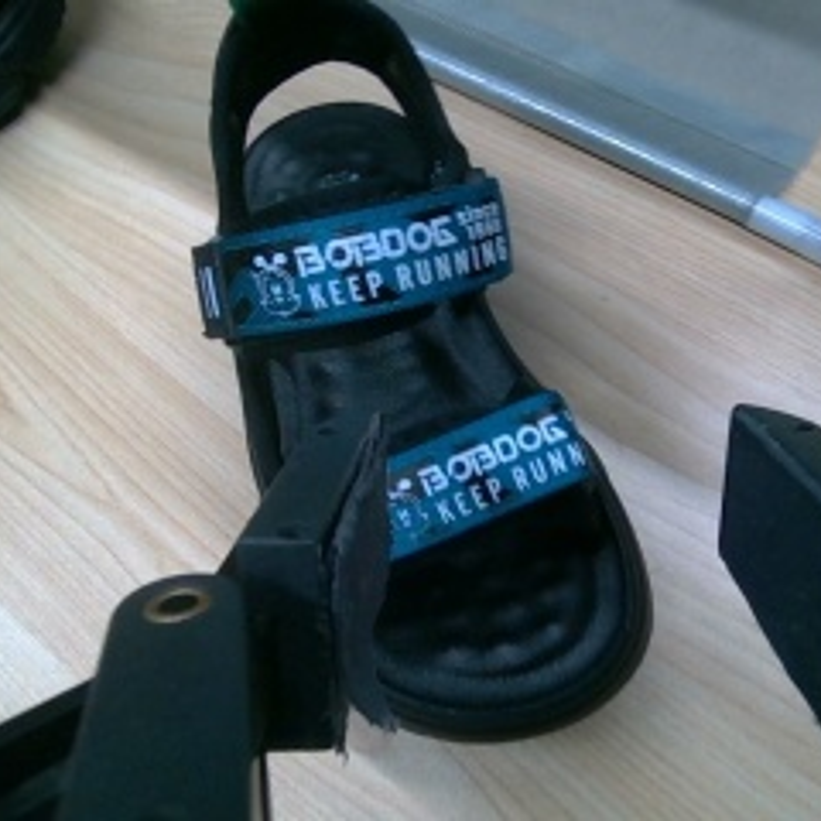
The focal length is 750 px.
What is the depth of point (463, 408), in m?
0.161
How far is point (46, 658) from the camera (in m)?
0.195
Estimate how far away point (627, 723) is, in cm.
17.9
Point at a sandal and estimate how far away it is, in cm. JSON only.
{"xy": [347, 265], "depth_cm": 13.1}
